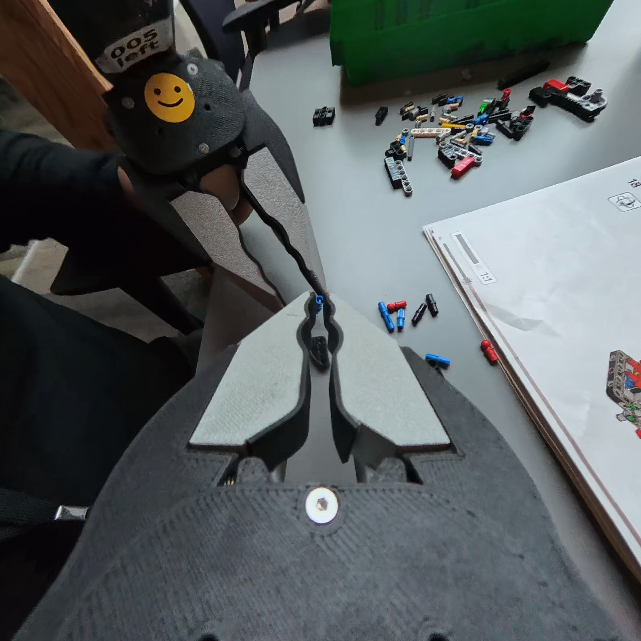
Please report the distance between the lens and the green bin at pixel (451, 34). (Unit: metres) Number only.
0.299
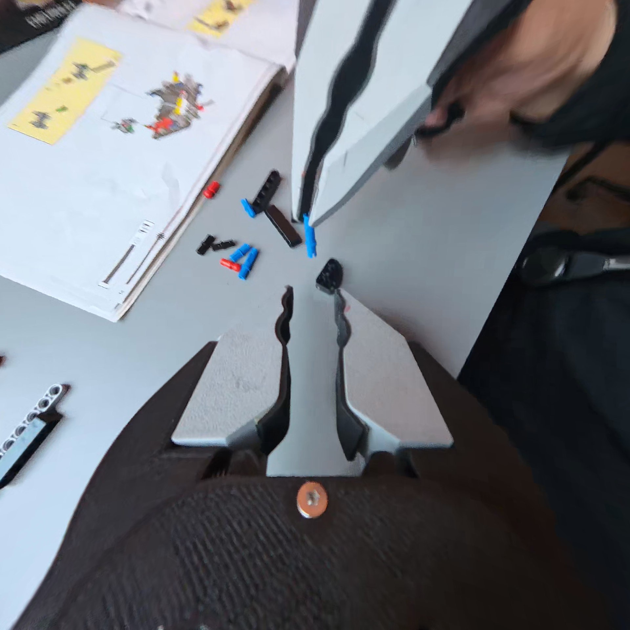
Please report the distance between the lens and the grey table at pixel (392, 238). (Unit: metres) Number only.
0.201
